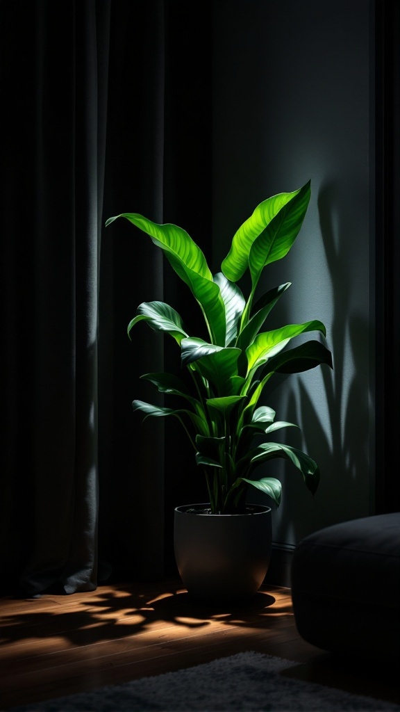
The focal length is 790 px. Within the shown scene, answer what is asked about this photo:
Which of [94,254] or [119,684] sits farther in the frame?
[94,254]

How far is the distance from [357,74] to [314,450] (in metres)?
1.27

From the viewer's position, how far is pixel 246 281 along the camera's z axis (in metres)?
3.00

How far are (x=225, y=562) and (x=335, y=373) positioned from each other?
2.42 feet

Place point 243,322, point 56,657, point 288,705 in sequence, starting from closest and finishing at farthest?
point 288,705 → point 56,657 → point 243,322

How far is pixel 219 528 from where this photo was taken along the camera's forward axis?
7.77 ft

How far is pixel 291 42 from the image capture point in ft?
9.36

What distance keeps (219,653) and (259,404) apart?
1190 mm

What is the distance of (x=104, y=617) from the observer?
7.47 ft

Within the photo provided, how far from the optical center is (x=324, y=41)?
274 cm

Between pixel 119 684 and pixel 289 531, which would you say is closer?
pixel 119 684

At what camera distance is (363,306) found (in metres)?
2.59

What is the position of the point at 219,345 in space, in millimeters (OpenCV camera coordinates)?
(64, -33, 2555)

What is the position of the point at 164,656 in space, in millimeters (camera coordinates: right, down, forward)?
(-85, 712, 1877)

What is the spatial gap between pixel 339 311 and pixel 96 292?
0.82 meters

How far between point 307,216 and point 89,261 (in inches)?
30.6

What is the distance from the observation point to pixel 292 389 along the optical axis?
9.22 ft

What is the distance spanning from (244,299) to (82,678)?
5.02ft

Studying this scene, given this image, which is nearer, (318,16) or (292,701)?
(292,701)

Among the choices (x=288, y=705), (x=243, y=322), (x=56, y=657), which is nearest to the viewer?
(x=288, y=705)

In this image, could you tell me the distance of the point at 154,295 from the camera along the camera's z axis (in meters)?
2.81

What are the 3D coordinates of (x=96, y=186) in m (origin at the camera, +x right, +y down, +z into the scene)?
(-0.36, -0.58, 2.73)

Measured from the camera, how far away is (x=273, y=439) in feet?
9.44
